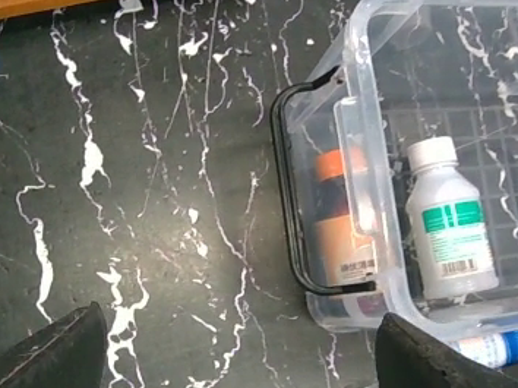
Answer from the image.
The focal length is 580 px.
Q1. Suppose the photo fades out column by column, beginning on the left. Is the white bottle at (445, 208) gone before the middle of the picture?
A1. no

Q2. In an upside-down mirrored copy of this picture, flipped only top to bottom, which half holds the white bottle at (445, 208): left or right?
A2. right

